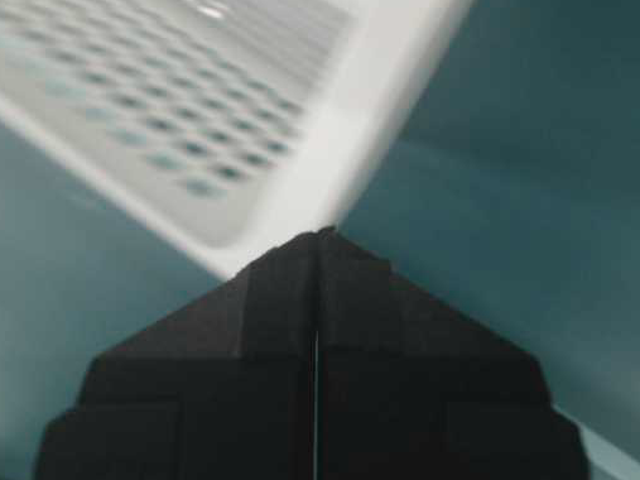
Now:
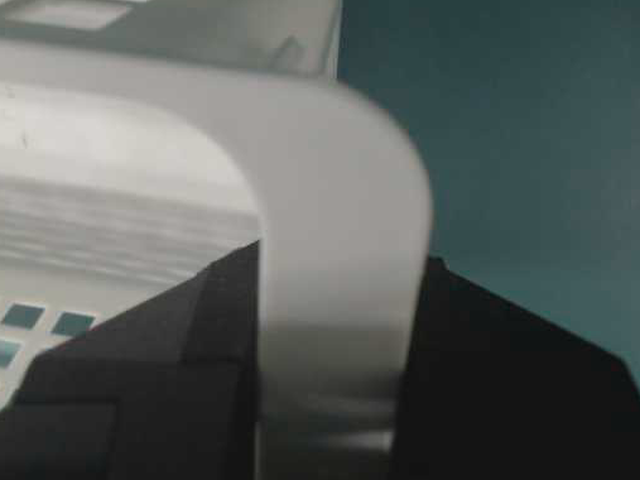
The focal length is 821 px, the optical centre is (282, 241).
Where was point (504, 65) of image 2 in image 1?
[526, 39]
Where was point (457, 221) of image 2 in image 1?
[455, 150]
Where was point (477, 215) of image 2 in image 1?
[471, 149]
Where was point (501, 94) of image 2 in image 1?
[517, 60]
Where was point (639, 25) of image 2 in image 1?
[625, 41]
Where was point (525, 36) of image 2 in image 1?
[547, 22]
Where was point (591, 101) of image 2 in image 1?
[576, 87]
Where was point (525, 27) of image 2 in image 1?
[549, 16]
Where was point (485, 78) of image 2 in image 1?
[510, 45]
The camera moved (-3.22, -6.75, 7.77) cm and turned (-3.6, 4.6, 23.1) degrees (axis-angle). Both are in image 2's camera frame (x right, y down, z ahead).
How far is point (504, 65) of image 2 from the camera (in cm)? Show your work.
In image 1: (526, 39)
Lens distortion: small
Without the rotation = (526, 39) rotated by (3.6, -4.6, -23.1) degrees = (353, -79)
Parallax in x = 353 - 504 = -151 px
Pixels from centre = 353 - 282 = 71 px
Depth = (focal length * move right - pixels from centre * move ahead) / parallax = (821 * (-3.22) - 71 * 7.77) / (-151) = (-2643.62 - 551.67) / (-151) = -3195.29 / (-151) = 21.2 cm
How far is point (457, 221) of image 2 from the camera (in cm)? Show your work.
In image 1: (455, 150)
Lens distortion: small
Without the rotation = (455, 150) rotated by (3.6, -4.6, -23.1) degrees = (331, 52)
Parallax in y = 52 - 221 = -169 px
Pixels from centre = 52 - 241 = -189 px
Depth = (focal length * move down - pixels from centre * move ahead) / parallax = (821 * (-6.75) - (-189) * 7.77) / (-169) = (-5541.75 - (-1468.53)) / (-169) = -4073.22 / (-169) = 24.1 cm
